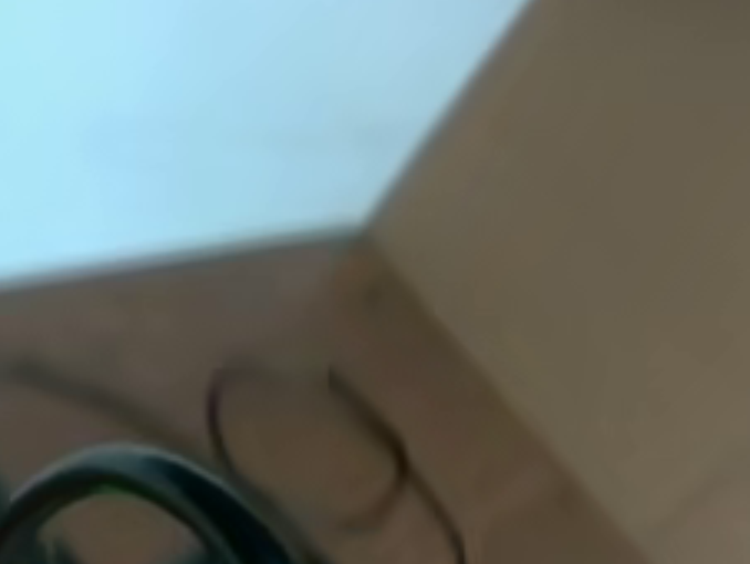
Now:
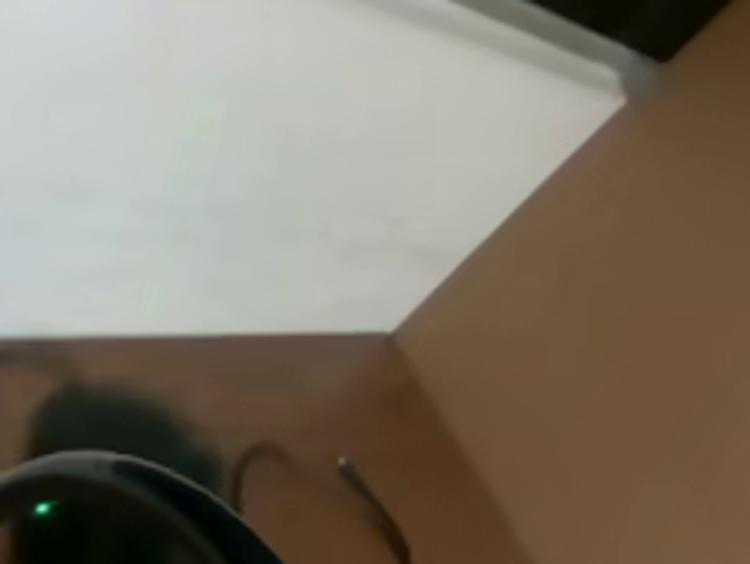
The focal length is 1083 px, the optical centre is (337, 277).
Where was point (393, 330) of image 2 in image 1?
[361, 223]
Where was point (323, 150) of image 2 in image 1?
[249, 41]
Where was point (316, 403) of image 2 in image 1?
[289, 310]
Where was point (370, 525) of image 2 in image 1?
[360, 428]
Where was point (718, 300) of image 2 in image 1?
[693, 141]
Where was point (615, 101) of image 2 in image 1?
out of view
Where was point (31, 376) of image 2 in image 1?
out of view
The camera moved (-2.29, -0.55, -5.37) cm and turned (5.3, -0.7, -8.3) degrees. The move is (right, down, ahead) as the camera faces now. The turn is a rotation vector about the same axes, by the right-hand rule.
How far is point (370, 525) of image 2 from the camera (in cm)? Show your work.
Match in image 1: (360, 428)
Lens distortion: small
Corrected for the turn = (360, 428) rotated by (-5.3, 0.7, 8.3) degrees = (344, 534)
Parallax in x = 344 − 370 = -26 px
Pixels from centre = 344 − 337 = 7 px
Depth = (focal length × move right − pixels from centre × move ahead) / parallax = (1083 × (-2.29) − 7 × (-5.37)) / (-26) = (-2480.07 − (-37.59)) / (-26) = -2442.48 / (-26) = 93.9 cm
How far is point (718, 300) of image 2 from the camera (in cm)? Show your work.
Match in image 1: (693, 141)
Lens distortion: small
Corrected for the turn = (693, 141) rotated by (-5.3, 0.7, 8.3) degrees = (715, 295)
Parallax in y = 295 − 300 = -5 px, too small to triangulate
Depth by eye ≈ 96.5 cm
